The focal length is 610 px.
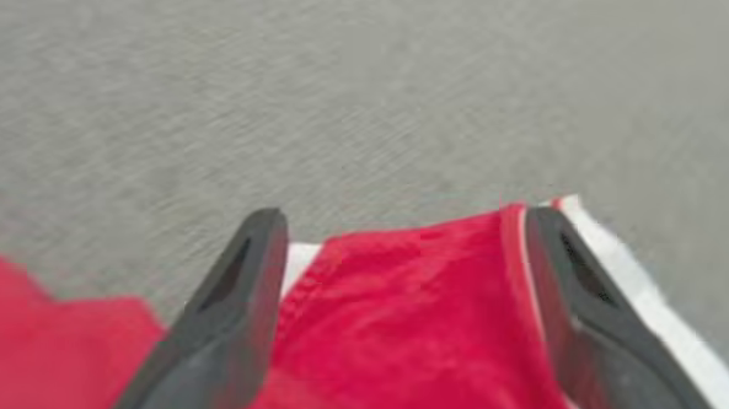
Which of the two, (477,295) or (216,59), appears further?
(216,59)

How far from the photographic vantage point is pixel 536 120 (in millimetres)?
256

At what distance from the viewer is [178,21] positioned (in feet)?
0.761

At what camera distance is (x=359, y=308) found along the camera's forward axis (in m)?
0.175

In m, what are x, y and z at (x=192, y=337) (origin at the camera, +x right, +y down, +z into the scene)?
(-0.021, 0.017, 0.081)

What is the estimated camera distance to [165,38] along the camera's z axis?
0.737 feet

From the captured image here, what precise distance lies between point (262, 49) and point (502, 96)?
103 millimetres

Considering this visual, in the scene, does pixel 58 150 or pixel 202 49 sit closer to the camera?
pixel 58 150

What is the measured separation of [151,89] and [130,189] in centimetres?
4.2

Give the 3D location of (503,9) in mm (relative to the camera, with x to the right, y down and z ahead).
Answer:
(71, -100, 298)

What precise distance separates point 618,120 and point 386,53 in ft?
0.375

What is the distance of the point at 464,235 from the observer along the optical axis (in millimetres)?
184

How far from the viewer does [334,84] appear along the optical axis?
9.24 inches

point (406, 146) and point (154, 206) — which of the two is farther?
point (406, 146)

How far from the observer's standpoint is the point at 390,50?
0.254 meters

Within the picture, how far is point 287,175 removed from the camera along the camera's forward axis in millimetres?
203

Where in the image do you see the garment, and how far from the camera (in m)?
(396, 399), 0.166 m

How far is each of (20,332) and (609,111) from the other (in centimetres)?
24.4
